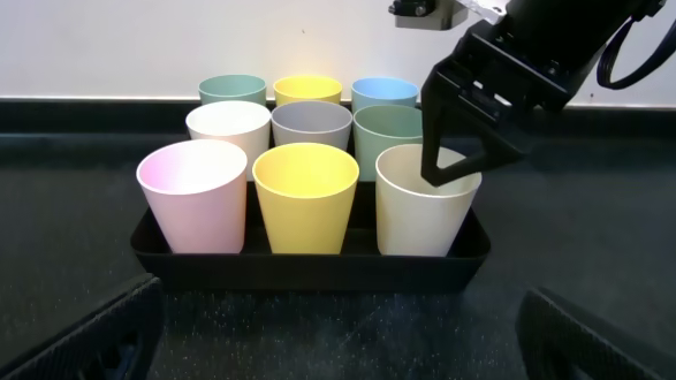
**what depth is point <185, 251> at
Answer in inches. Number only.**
10.6

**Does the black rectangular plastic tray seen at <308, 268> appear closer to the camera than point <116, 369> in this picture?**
no

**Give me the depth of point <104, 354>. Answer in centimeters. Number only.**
8.1

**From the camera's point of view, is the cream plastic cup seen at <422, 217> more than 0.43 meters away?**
no

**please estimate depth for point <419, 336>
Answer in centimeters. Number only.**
25.6

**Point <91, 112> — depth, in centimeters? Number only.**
45.0

